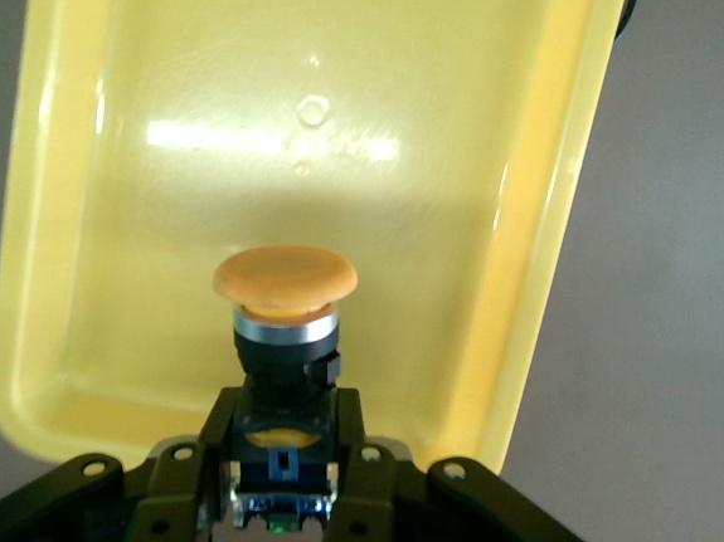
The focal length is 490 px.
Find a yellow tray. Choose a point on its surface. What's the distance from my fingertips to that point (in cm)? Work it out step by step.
Where the fingertips would meet: pixel (292, 419), depth ≈ 16.4 cm
Yellow tray: pixel (378, 102), depth ≈ 25.4 cm
Ahead = object depth − fingertip depth = 25.4 − 16.4 = 9.0 cm
Right of the fingertips ≈ 3.9 cm
Down from the fingertips ≈ -13.3 cm
Distance = √(ahead² + right² + down²) = √(9.0² + 3.9² + (-13.3)²) = 16.5 cm
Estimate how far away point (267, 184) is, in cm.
25.7
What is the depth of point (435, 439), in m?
0.28
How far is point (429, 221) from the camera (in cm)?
26.4
